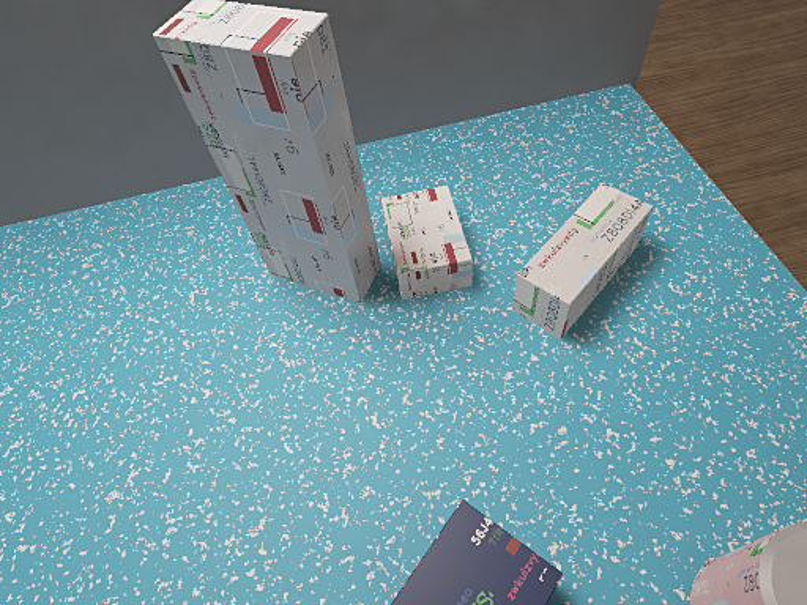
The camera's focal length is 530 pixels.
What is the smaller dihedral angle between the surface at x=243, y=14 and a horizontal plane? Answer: 0 deg
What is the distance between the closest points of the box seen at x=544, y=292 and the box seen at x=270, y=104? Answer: 0.142 metres
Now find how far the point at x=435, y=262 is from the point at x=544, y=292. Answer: 0.104 metres
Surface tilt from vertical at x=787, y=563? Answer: 90 deg
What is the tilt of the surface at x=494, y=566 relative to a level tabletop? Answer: 0 deg
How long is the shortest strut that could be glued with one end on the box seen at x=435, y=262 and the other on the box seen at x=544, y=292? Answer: 0.047 metres
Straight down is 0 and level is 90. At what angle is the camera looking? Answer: 35 deg
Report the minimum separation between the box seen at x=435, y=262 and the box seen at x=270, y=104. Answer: 0.013 metres
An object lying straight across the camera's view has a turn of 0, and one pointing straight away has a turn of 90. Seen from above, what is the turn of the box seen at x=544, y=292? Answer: 48 deg
